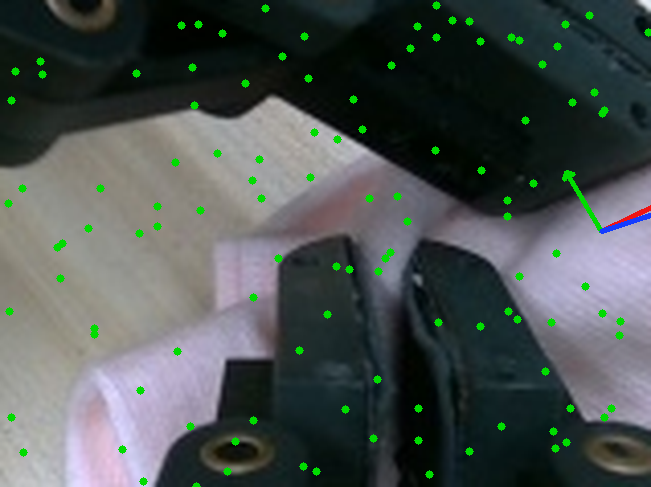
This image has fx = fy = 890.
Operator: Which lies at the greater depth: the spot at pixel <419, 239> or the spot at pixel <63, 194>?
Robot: The spot at pixel <63, 194>, it's more distant.
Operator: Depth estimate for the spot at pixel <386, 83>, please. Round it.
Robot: Approximately 0.08 m.
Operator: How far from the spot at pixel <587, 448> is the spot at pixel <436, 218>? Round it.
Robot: My estimate is 0.03 m.
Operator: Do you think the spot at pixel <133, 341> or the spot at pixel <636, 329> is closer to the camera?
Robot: Pretty sure it's the spot at pixel <636, 329>.
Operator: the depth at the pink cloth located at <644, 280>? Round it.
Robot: 0.08 m, roughly.
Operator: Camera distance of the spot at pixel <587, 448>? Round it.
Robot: Looks like 0.07 m.
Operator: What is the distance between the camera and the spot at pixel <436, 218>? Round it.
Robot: Maybe 0.09 m.
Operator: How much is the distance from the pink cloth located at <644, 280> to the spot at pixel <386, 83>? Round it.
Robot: ~0.03 m
